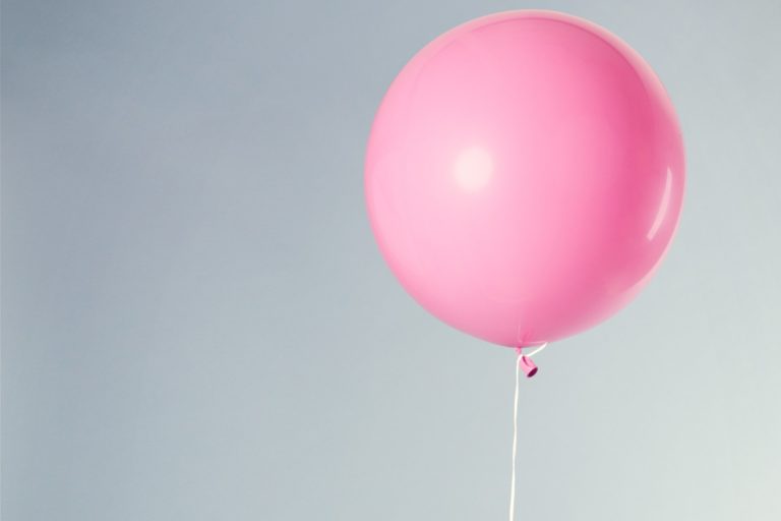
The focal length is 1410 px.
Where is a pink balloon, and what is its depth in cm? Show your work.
Position in the image: (525, 176)
Edge pixels: (491, 341), (558, 14)
Apparent size = sqrt((558 - 491)^2 + (341 - 14)^2) = 334 px
Real size ≈ 29.0 cm
Depth = focal length * real size / apparent size = 1410 * 29.0 / 334 = 122.4 cm
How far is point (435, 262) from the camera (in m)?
1.25
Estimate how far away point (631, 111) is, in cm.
122.4
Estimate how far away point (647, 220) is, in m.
1.23
